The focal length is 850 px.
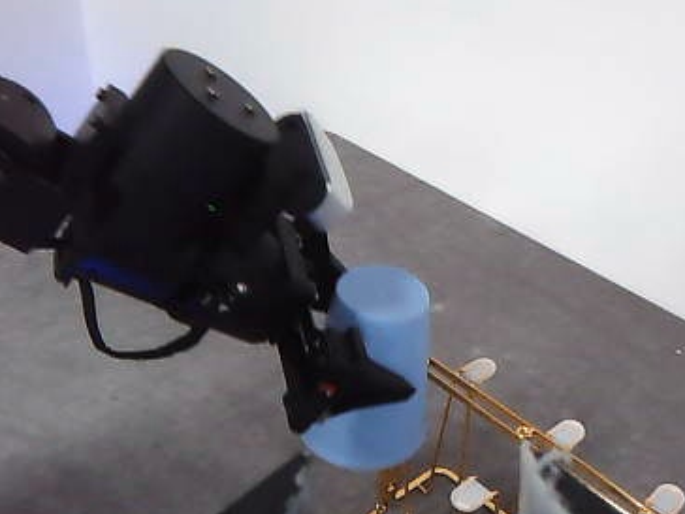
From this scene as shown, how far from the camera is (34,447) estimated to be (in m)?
0.72

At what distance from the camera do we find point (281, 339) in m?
0.43

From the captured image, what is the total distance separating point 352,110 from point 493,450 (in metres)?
0.57

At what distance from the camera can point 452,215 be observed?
1.06 meters

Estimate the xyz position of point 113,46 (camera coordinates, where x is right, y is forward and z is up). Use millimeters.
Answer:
(-379, 1504, 351)

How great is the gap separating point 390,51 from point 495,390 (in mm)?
476

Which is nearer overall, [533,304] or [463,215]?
[533,304]

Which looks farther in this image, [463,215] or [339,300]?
[463,215]

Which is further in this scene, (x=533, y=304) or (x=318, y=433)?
(x=533, y=304)

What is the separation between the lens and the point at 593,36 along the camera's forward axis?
85.9 cm

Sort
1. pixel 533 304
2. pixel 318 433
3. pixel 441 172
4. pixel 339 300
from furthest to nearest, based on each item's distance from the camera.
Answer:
pixel 441 172 > pixel 533 304 > pixel 318 433 > pixel 339 300

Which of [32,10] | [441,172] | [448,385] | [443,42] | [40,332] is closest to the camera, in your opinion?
[448,385]

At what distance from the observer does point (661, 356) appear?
0.85 m

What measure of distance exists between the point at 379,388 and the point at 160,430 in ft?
1.21

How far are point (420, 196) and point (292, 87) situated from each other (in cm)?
26.3

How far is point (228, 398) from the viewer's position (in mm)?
774

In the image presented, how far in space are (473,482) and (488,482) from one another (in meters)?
0.18

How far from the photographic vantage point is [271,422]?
751mm

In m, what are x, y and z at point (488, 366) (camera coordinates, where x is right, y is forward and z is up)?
(0.110, 0.631, -0.083)

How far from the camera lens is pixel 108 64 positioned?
153.7 centimetres

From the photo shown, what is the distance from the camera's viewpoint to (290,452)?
0.72 meters

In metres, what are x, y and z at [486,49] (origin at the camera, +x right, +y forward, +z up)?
(0.163, 0.963, 0.234)

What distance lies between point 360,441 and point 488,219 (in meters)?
0.64
